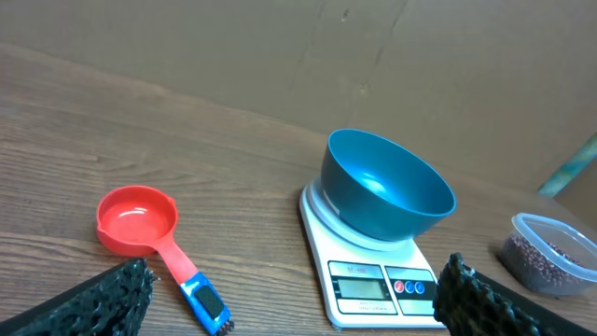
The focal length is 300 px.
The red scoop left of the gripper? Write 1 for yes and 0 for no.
1
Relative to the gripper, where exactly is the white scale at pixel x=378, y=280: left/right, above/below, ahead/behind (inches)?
3.3 in to the right, 7.0 in down and 6.6 in forward in the hand's frame.
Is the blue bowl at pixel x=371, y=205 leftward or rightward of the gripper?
That's right.
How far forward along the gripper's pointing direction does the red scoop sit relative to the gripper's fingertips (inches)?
The red scoop is 6.4 in ahead.
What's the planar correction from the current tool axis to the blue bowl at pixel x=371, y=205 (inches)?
In gripper coordinates, pointing the fingers straight at the blue bowl at pixel x=371, y=205 calls for a shift of 2.9 in to the right and 3.8 in down.
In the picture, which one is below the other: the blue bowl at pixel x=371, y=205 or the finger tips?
In the picture, the finger tips are below the blue bowl at pixel x=371, y=205.
